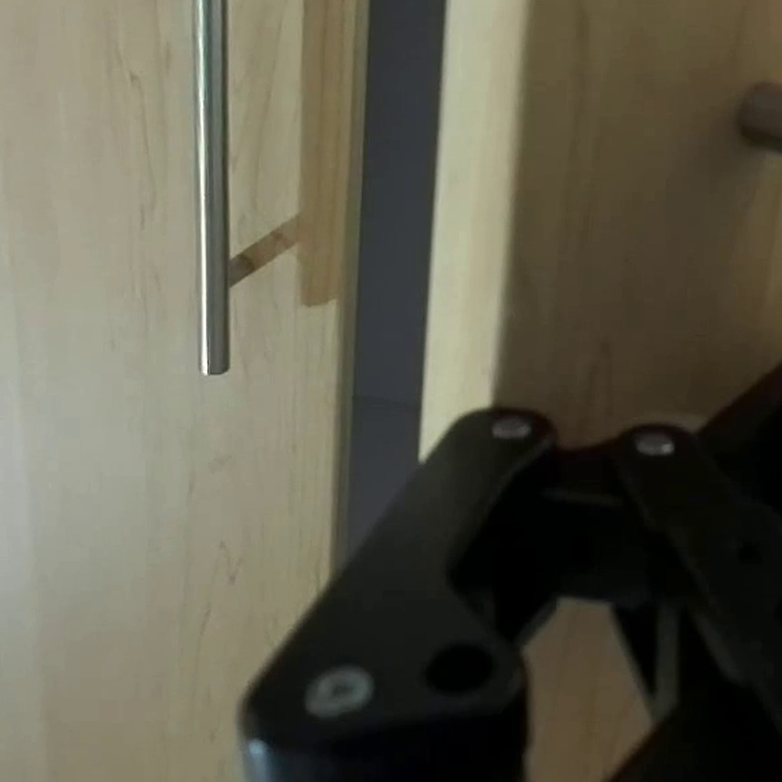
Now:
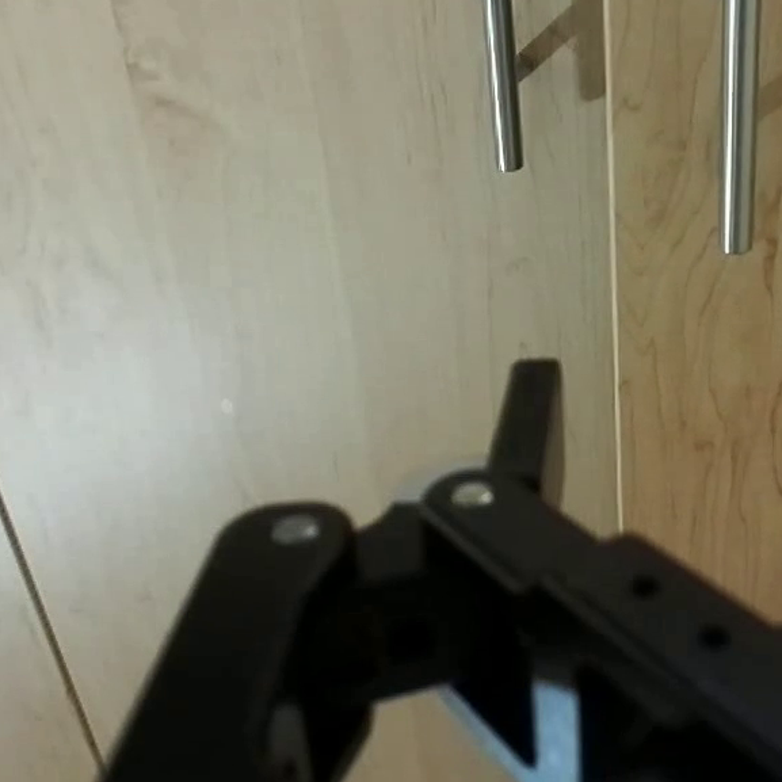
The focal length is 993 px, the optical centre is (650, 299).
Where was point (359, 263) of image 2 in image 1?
[47, 446]
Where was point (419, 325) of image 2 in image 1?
[108, 516]
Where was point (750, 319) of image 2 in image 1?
hidden
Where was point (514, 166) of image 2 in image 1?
[219, 369]
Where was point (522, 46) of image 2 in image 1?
[240, 250]
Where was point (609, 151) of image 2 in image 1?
[327, 357]
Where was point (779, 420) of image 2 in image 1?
hidden
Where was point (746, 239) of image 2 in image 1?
hidden
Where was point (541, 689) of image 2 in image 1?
on the gripper
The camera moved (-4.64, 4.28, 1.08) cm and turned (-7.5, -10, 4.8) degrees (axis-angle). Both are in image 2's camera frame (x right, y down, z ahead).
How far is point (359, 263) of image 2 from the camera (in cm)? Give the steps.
Same point in image 1: (47, 446)
Lens distortion: small
Without the rotation = (47, 446) rotated by (7.5, 10, -4.8) degrees = (277, 347)
Shift in y = 347 − 263 = 84 px
Pixels from centre = 347 − 299 = 48 px
Depth = (focal length × move down − pixels from centre × move ahead) / shift = (993 × 4.28 − 48 × 1.08) / 84 = (4250.04 − 51.84) / 84 = 4198.2 / 84 = 50.0 cm
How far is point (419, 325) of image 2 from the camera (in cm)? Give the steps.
Same point in image 1: (108, 516)
Lens distortion: small
Without the rotation = (108, 516) rotated by (7.5, 10, -4.8) degrees = (336, 405)
Shift in x = 336 − 419 = -83 px
Pixels from centre = 336 − 650 = -314 px
Depth = (focal length × move right − pixels from centre × move ahead) / shift = (993 × (-4.64) − (-314) × 1.08) / (-83) = (-4607.52 − (-339.12)) / (-83) = -4268.4 / (-83) = 51.4 cm
